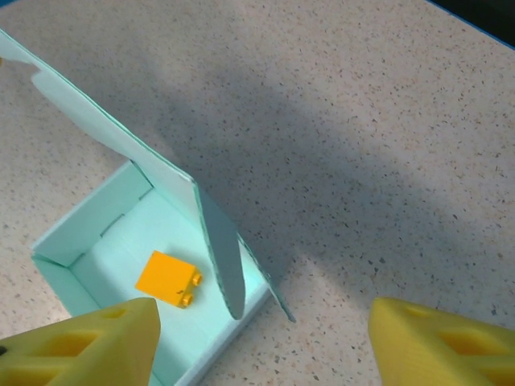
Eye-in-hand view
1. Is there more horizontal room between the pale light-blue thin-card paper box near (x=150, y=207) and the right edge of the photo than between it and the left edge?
Yes.
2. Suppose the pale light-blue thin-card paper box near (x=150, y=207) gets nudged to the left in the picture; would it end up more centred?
No.
